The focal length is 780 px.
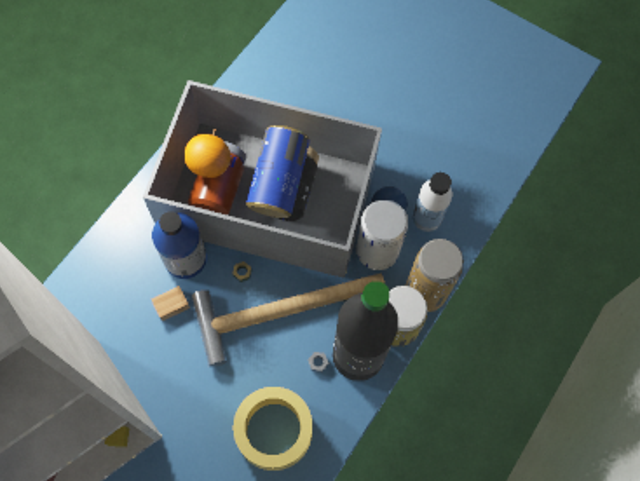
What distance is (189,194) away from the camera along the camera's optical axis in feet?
4.041

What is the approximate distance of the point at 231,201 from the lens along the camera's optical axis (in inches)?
46.66

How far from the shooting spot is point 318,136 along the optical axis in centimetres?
121.3

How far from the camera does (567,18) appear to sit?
2.413 m

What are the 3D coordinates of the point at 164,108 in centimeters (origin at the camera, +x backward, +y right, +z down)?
(-226.6, -45.0, -38.2)

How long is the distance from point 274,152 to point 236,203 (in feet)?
0.510

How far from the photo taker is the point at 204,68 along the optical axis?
7.605 ft

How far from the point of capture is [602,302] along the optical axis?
2080mm

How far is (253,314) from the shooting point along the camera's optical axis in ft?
3.740

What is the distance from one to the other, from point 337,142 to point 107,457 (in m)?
0.569

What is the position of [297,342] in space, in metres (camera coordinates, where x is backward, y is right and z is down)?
(-1.152, -0.034, 0.150)

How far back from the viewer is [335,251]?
1.096 meters

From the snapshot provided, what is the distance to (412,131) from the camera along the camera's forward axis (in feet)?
4.215

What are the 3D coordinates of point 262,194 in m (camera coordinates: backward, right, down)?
(-1.095, -0.081, -0.065)

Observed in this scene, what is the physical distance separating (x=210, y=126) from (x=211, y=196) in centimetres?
16.8
